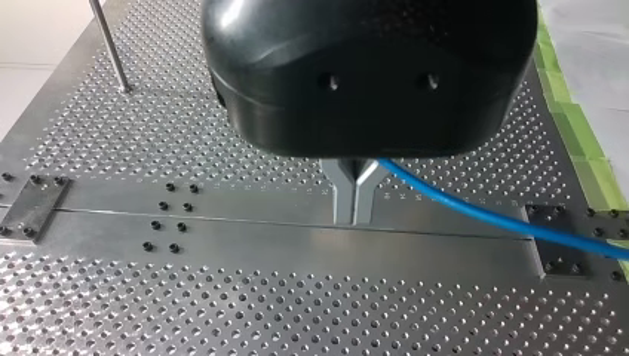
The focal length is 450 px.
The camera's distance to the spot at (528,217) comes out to 21.7 inches.
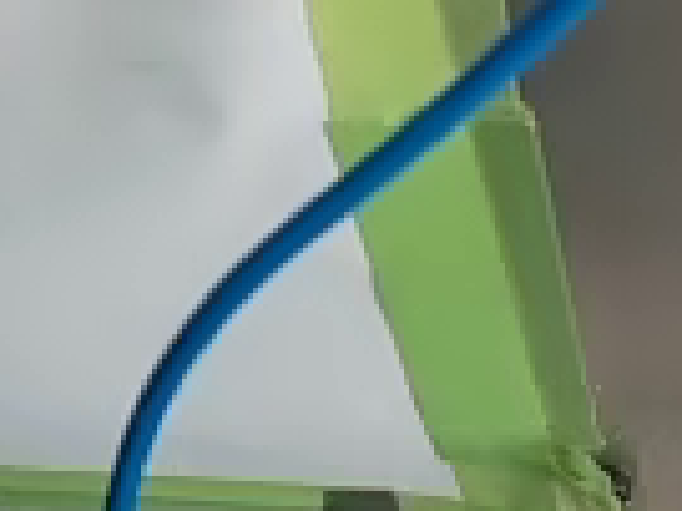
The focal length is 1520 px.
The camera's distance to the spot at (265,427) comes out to 16.0 inches.
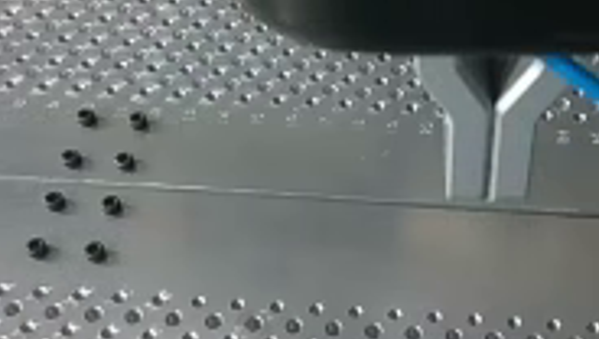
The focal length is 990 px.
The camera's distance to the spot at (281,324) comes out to 19.7 inches.
